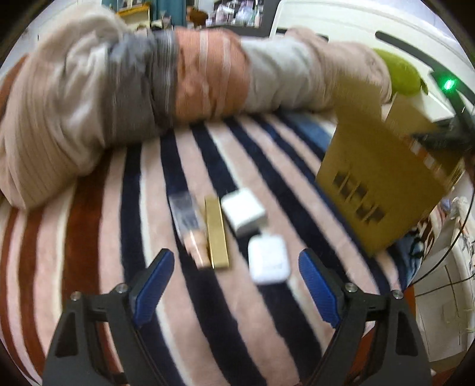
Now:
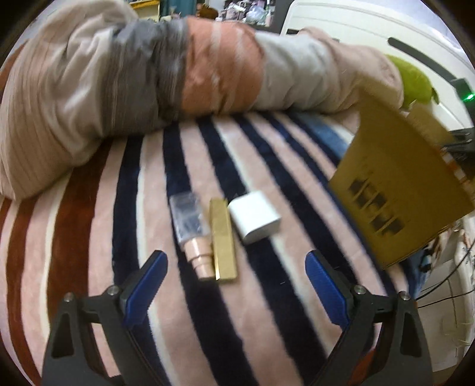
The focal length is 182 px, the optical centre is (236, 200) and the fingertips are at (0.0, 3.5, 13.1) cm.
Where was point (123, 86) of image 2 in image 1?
[121, 100]
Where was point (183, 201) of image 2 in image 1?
[181, 201]
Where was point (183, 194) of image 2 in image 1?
[181, 195]
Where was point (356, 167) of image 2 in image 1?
[338, 162]
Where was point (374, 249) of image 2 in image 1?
[359, 237]
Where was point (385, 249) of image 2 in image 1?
[370, 236]
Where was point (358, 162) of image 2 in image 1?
[339, 157]
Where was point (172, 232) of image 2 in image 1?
[172, 229]
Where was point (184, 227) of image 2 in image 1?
[183, 224]
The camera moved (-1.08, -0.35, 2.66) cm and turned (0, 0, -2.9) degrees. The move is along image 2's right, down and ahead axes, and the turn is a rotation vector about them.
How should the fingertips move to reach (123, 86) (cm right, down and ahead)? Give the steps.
Same point in image 1: (121, 100)
Lens distortion: too large to triangulate
Depth by eye ≈ 17.7 cm
Right of the camera ≈ -15.7 cm
Down from the camera ≈ -15.7 cm
From the fingertips = (right, down, depth) − fingertips = (-15.7, -15.7, 17.7) − (0.0, 3.5, 13.1) = (-15.7, -19.2, 4.6) cm
Between the fingers? no
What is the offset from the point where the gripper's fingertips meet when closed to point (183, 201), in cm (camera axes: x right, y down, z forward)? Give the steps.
Same point in image 1: (181, 201)
Lens distortion: small
Corrected for the turn = (181, 201) rotated by (0, 0, 2.9) degrees = (181, 198)
Parallax in y = 198 − 201 = -3 px, too small to triangulate
Depth by eye ≈ 18.3 cm
Right of the camera ≈ -5.5 cm
Down from the camera ≈ 0.1 cm
From the fingertips = (right, down, depth) − fingertips = (-5.5, 0.1, 18.3) − (0.0, 3.5, 13.1) = (-5.5, -3.4, 5.2) cm
Between the fingers? no
